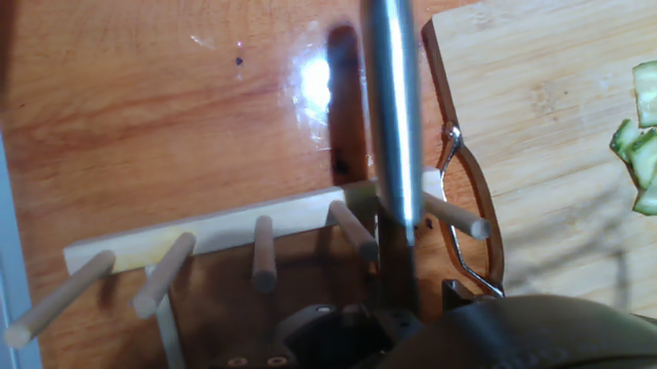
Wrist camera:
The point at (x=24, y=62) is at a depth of 267 mm.
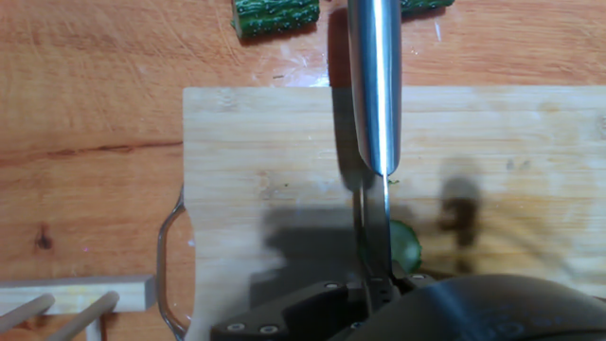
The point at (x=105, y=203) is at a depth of 297 mm.
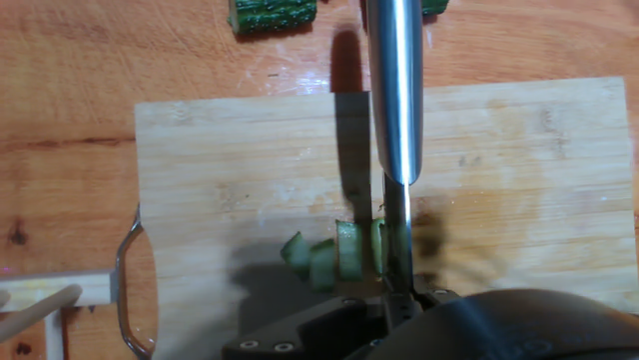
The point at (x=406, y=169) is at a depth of 180 mm.
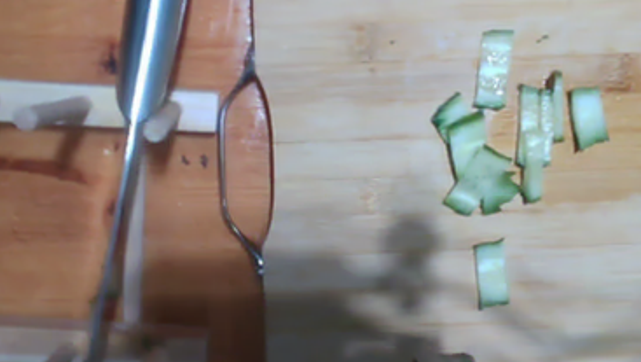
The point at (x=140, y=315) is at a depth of 400 mm.
